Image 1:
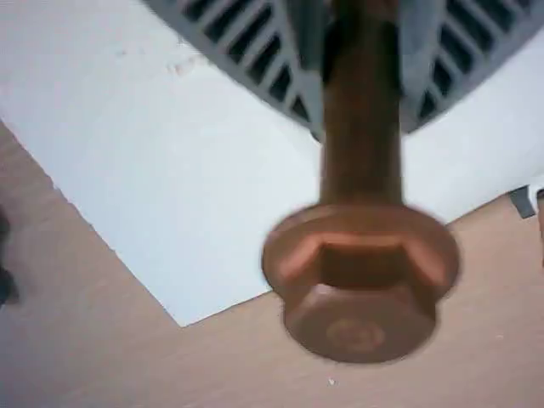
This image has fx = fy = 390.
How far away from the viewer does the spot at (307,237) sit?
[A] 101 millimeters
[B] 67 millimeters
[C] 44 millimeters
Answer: B
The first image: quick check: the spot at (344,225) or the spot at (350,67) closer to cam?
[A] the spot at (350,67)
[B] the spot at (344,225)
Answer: B
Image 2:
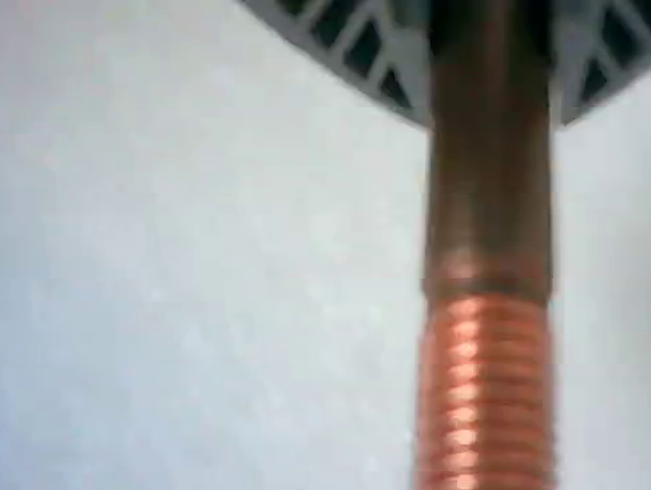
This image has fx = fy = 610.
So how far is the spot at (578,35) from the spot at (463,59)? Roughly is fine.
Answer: 14 millimeters
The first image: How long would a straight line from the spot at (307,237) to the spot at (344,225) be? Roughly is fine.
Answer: 7 millimeters
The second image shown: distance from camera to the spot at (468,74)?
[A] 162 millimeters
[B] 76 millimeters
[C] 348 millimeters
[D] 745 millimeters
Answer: B
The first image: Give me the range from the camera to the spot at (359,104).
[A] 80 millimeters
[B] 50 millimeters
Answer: A
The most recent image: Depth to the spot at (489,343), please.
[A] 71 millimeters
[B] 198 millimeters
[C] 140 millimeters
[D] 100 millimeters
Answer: A
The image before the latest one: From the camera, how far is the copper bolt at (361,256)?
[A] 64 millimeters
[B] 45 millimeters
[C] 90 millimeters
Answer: A
